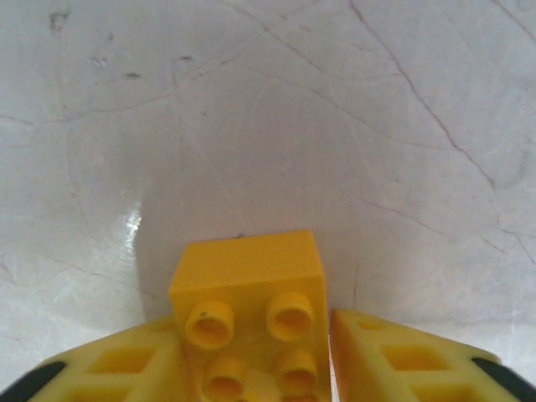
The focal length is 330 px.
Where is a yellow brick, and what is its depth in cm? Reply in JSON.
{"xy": [248, 295], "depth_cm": 6.7}
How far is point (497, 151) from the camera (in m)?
0.075
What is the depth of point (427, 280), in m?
0.089
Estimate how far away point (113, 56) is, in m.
0.067
